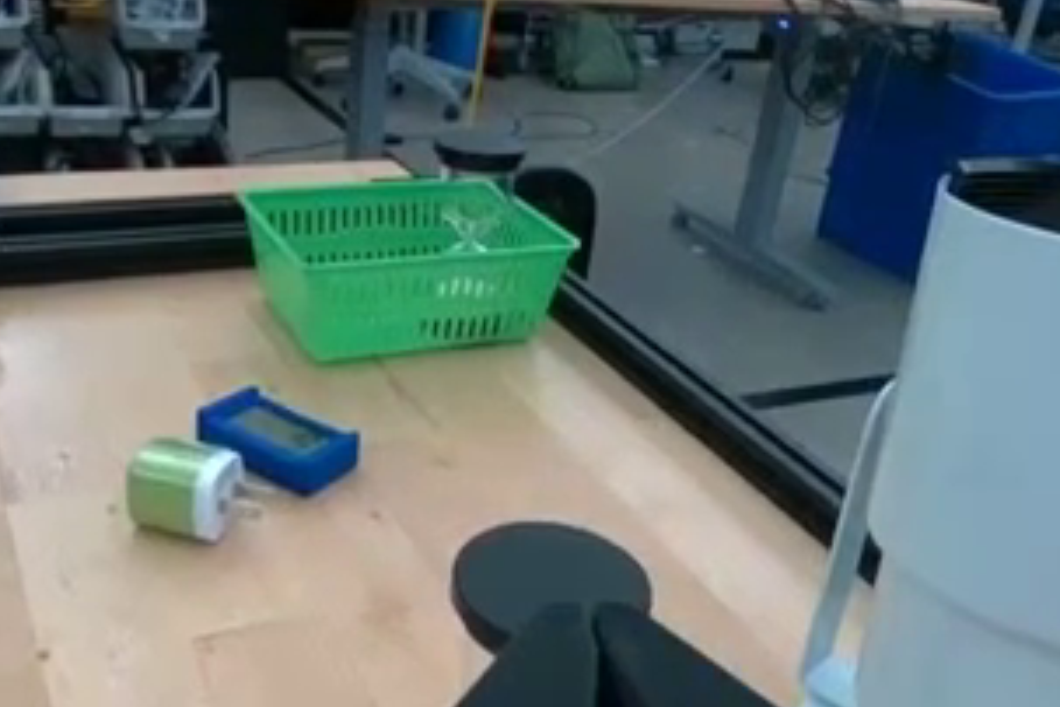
If the image centre were the origin and the x-axis pointed left, would the blue timer's x value be positive or negative?
=> Positive.
After exchanging the two side halves of this picture, would the left half contain the blue timer?
=> No.
